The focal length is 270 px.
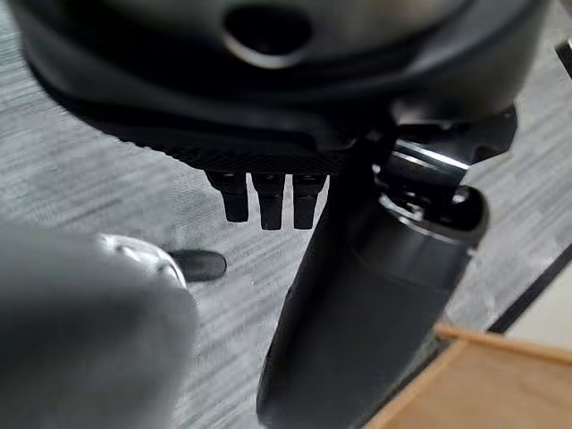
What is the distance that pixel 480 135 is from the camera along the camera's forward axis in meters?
0.065

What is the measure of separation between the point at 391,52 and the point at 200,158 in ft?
0.202

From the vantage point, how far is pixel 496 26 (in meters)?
0.049

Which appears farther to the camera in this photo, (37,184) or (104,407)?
(37,184)

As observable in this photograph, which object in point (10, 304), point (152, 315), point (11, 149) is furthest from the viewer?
point (11, 149)

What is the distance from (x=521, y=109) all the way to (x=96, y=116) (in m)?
1.156

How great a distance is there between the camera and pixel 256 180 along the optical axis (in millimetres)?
148

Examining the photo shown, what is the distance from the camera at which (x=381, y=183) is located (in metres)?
0.065

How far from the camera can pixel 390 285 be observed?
6.9cm

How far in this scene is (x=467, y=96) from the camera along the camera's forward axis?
2.20 inches

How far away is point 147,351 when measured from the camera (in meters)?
0.136

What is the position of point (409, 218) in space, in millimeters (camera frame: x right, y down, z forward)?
(26, -2, 62)

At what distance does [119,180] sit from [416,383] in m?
0.777

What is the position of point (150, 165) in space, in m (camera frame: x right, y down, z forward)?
(-0.324, -0.130, 0.595)

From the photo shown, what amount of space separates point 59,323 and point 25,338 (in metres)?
0.012

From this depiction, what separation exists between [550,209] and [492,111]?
1.080 meters

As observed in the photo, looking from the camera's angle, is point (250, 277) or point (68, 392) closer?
point (68, 392)

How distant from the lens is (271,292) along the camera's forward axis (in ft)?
2.073

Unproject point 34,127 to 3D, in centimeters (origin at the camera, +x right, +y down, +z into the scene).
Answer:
(-54.6, -20.2, 55.4)

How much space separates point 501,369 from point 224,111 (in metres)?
0.675

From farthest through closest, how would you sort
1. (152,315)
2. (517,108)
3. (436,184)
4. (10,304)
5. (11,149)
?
(517,108) > (11,149) > (152,315) > (10,304) > (436,184)

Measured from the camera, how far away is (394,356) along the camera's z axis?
3.20 inches

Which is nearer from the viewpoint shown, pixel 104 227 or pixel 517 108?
pixel 104 227
